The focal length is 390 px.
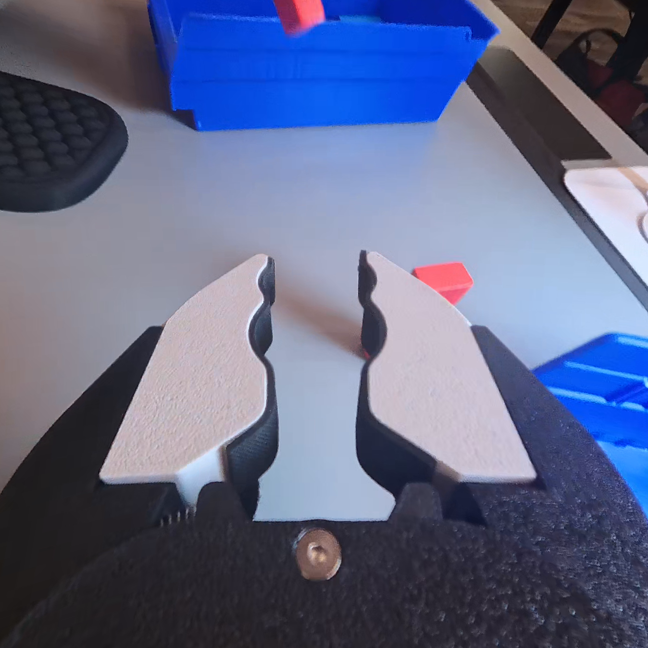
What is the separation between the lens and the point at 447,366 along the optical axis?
3.33 inches

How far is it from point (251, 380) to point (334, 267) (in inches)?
8.77

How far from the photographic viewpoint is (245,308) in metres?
0.10

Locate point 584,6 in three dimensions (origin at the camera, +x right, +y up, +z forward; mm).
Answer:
(2149, 2631, 2950)

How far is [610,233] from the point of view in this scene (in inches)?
14.91

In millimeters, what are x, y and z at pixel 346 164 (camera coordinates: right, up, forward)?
(21, 155, 355)

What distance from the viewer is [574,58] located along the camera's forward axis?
5.393ft

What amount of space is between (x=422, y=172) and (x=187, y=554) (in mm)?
384

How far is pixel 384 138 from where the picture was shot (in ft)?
1.26

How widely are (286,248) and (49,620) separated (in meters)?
0.26

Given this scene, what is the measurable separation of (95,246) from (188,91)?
14.6 cm

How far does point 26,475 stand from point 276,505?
6.56 inches

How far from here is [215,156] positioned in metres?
0.32

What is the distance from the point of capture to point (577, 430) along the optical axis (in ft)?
0.24

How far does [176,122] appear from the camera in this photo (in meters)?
0.33

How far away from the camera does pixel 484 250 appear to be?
1.107 feet

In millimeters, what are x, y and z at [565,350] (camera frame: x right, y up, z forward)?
(185, -17, 304)

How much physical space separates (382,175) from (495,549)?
351 millimetres
